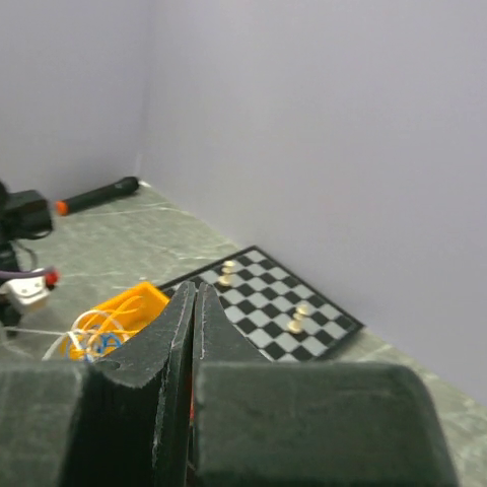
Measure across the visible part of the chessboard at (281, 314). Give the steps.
Real size ≈ 31.4 cm
Edge pixels: (205, 267), (336, 348)
Apparent size = √((336 − 205)² + (348 − 267)²) = 154 px
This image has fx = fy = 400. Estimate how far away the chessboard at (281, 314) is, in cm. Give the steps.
Distance = focal length × real size / apparent size = 400 × 31.4 / 154 = 81.6 cm
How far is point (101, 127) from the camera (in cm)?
103.5
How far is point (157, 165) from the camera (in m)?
1.140
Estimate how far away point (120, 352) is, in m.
0.084
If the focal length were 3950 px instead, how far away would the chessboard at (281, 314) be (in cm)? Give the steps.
Distance = focal length × real size / apparent size = 3950 × 31.4 / 154 = 805.4 cm
